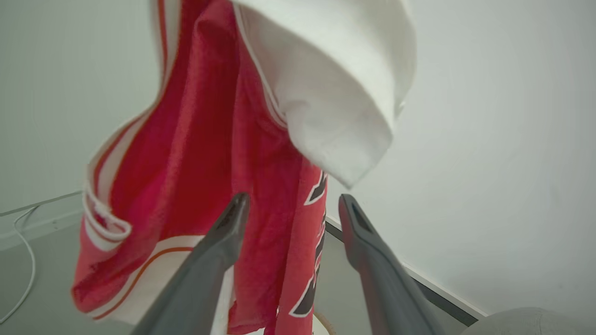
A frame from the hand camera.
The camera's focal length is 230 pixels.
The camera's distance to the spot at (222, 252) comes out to 74 mm.
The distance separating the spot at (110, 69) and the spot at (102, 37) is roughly 69 mm.
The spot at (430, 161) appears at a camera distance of 582 mm.
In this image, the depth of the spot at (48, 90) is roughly 461 mm.
